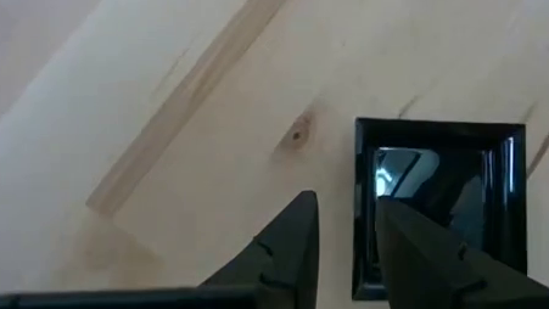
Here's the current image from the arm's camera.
The estimated depth of the surface at (419,129) from the camera is 0.135 m.
In this image, the depth of the surface at (405,237) is roughly 0.079 m.
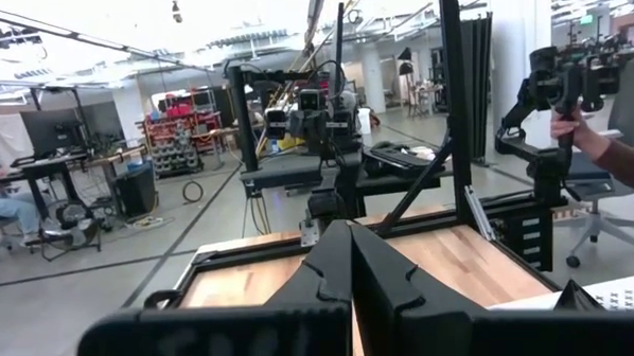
The estimated depth of the surface at (131,305) from the camera is 2.406 m.
In this image, the depth of the surface at (211,48) is roughly 4.969 m.
